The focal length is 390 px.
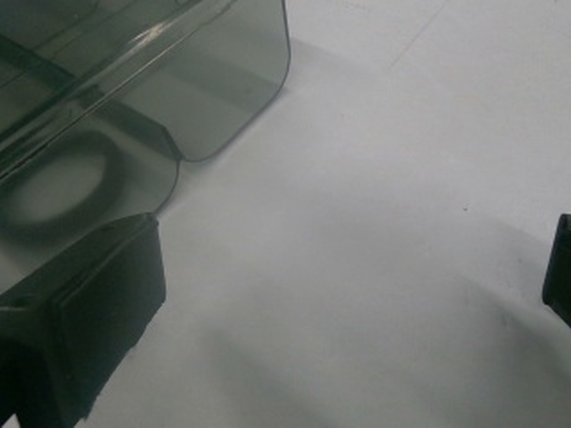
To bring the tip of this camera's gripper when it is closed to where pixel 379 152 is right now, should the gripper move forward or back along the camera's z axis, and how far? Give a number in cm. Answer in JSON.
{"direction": "forward", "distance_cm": 2.1}

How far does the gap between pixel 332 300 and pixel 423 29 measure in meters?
0.130

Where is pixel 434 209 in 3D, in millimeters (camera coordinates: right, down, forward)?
(47, -1, 118)

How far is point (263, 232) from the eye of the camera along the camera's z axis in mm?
122

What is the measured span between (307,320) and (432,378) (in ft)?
0.114

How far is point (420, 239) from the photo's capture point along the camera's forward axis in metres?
0.113

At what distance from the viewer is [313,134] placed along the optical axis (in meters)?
0.141

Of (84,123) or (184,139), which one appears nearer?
(84,123)

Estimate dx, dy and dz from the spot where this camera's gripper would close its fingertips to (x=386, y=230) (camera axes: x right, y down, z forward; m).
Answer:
(0.012, -0.001, 0.005)

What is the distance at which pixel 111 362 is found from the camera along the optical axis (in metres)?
0.074

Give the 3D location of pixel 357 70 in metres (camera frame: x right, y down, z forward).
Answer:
(0.030, -0.059, 0.156)

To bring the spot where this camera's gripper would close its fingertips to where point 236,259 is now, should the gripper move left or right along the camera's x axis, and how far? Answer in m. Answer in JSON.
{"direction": "left", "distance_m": 0.033}

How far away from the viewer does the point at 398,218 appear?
118 millimetres

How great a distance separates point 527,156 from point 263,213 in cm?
9.1

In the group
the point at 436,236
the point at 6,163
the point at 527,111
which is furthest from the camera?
the point at 527,111

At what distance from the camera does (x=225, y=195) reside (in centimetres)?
13.1

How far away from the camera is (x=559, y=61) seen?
14.6 cm

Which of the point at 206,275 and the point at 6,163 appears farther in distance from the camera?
the point at 206,275

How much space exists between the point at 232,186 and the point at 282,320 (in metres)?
0.050

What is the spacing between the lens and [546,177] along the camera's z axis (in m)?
0.118

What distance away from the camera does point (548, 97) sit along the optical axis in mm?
136

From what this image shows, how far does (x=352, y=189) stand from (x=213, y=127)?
2.09 inches

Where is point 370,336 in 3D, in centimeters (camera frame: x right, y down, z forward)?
(2.2, 3.2, 10.0)

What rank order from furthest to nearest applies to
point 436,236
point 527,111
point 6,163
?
point 527,111
point 436,236
point 6,163

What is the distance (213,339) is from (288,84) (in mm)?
102

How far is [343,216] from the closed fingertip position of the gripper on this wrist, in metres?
0.011

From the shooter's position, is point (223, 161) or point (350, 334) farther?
point (223, 161)
